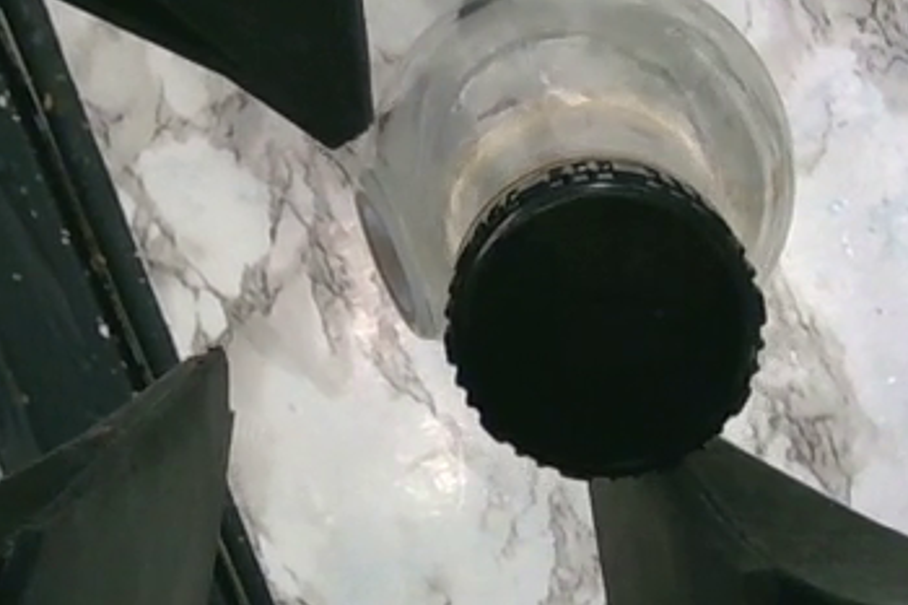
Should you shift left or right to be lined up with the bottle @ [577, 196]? Right.
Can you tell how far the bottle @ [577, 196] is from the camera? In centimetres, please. About 8.7 centimeters.
